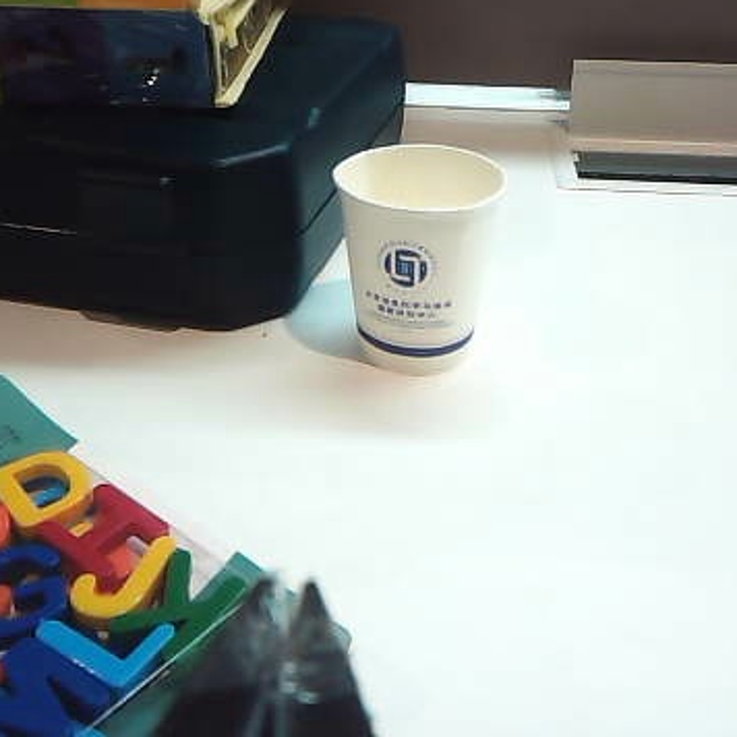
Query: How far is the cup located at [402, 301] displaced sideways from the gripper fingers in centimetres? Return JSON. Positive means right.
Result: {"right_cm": 1.8}
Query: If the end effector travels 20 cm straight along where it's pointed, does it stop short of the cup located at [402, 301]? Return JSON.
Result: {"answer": true}
